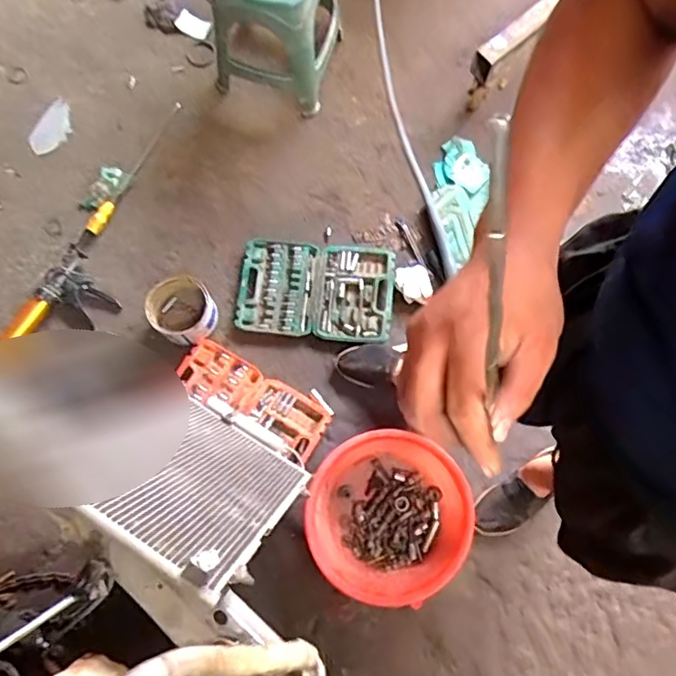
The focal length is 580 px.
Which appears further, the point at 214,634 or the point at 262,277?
the point at 262,277

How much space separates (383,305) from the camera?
1.497 m

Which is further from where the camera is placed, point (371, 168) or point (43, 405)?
point (371, 168)

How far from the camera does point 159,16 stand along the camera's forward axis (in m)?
1.674

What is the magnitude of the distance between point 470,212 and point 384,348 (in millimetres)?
447

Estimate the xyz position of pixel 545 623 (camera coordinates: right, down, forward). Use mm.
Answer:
(479, 660, 1324)

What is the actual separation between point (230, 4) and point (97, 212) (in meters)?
0.615

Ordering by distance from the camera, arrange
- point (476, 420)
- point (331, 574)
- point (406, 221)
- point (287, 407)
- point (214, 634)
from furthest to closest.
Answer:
point (406, 221), point (287, 407), point (331, 574), point (214, 634), point (476, 420)

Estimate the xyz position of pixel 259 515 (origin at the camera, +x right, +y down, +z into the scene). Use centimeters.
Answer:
(-13.8, 31.2, 102.2)

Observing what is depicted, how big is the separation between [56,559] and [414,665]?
851mm

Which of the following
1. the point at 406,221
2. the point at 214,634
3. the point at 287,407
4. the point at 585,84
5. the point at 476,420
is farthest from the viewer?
the point at 406,221

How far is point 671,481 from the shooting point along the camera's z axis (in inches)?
17.83

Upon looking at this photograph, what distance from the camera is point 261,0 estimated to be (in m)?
1.487

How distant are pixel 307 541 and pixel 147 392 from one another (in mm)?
601

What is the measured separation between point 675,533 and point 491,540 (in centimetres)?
92.6

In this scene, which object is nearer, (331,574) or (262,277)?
(331,574)

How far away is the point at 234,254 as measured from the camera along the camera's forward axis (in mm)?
1589

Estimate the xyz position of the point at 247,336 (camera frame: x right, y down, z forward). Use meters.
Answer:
(-0.230, -0.003, 1.482)

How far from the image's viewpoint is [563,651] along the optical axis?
1.298 meters

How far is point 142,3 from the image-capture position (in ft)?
5.369

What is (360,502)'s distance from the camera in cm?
138.7

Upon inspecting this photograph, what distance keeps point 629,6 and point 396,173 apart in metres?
1.293

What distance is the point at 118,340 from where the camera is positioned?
1429 millimetres
